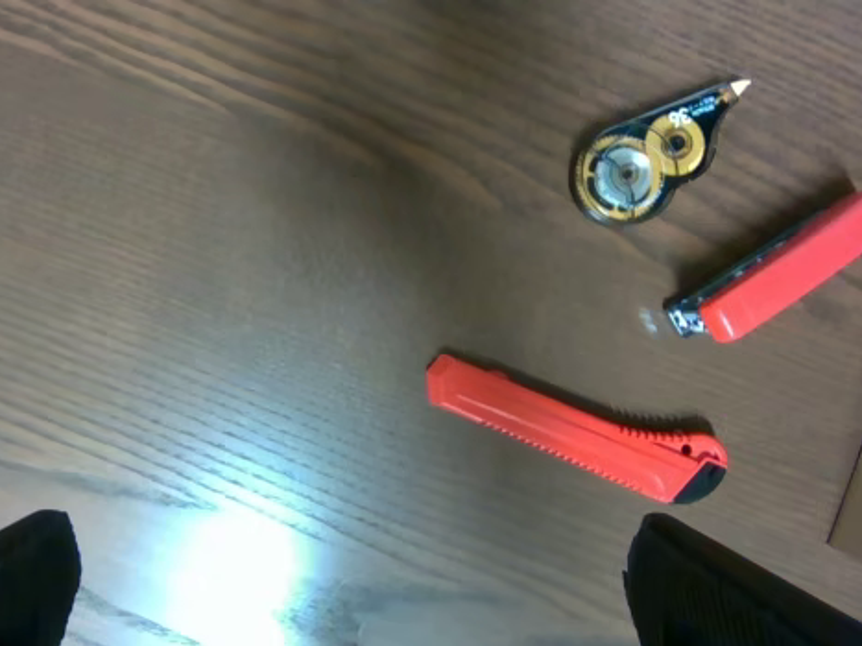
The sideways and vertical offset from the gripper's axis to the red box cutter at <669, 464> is 6.0 inches to the right and 4.2 inches down.
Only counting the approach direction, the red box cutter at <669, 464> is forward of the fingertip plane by 6.1 inches.
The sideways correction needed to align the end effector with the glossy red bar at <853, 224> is 8.8 inches to the right.
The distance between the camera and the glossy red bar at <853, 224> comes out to 10.3 inches.
